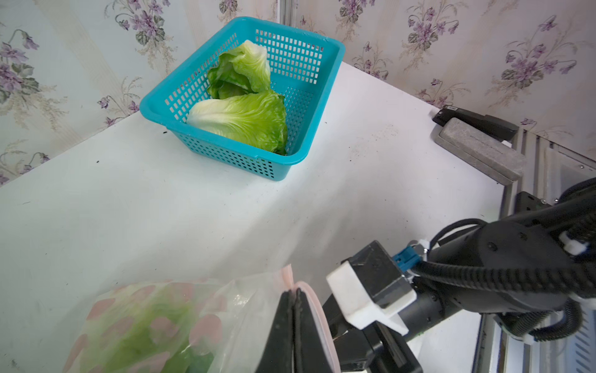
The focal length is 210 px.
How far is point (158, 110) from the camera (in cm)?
32.8
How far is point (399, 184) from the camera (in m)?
0.409
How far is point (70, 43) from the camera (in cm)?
34.8
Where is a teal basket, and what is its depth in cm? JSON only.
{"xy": [305, 56], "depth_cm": 49.7}
